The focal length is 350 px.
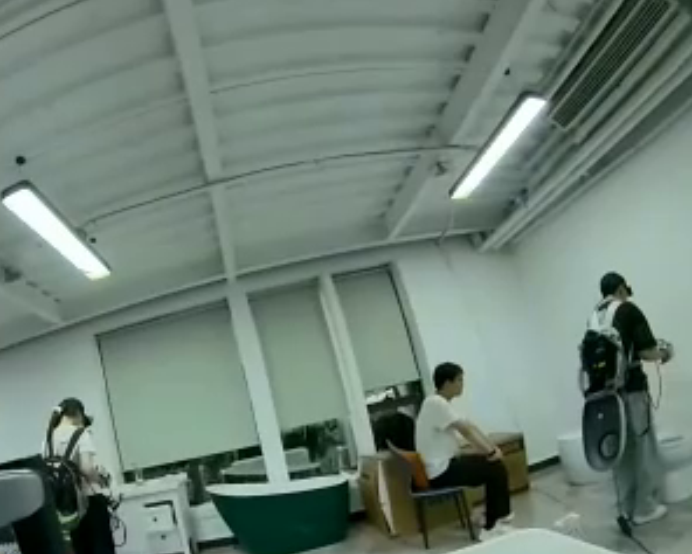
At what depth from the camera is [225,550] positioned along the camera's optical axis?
7.745 ft

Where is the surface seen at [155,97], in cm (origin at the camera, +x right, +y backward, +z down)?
(-85.5, -166.6, -98.0)

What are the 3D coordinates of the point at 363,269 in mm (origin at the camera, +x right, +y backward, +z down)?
(183, -4010, -73)

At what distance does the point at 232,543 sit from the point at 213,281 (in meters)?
2.62

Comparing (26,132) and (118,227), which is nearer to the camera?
(26,132)

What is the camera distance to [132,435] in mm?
2740

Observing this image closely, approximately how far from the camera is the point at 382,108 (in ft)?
8.13

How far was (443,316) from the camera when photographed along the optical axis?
153.13 inches

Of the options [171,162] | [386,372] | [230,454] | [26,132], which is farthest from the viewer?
[386,372]

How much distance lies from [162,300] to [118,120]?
2072mm

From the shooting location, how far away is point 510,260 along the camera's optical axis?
4.38 meters

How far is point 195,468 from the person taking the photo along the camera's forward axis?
280.7 centimetres

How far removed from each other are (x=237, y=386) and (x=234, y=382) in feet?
0.17

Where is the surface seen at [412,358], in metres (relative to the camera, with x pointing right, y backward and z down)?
(0.705, -3.806, 0.803)

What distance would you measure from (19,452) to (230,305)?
2.76 metres

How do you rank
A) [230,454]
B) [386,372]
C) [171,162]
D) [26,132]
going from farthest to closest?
[386,372], [230,454], [171,162], [26,132]

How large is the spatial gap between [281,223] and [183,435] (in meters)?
2.22

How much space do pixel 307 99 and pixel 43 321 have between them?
3060 mm

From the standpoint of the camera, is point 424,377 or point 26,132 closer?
point 26,132

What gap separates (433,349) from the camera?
3721mm

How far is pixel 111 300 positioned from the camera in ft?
9.63

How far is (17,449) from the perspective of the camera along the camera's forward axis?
2191 millimetres

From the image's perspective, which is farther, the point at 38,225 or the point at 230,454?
the point at 230,454
